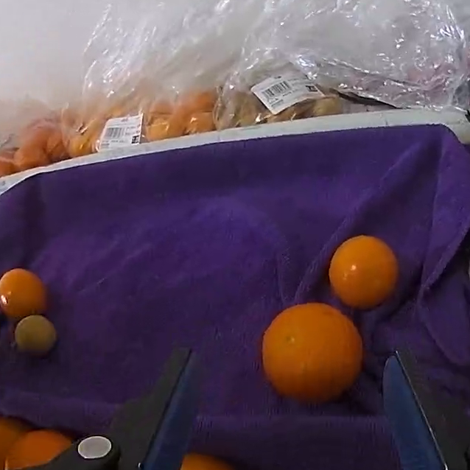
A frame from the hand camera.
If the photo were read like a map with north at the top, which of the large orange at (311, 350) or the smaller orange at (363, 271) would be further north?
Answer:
the smaller orange
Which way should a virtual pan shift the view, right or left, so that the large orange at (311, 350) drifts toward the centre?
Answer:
right
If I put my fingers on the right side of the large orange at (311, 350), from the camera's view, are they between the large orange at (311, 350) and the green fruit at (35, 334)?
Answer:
no
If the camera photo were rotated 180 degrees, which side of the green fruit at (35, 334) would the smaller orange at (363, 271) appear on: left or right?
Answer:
left
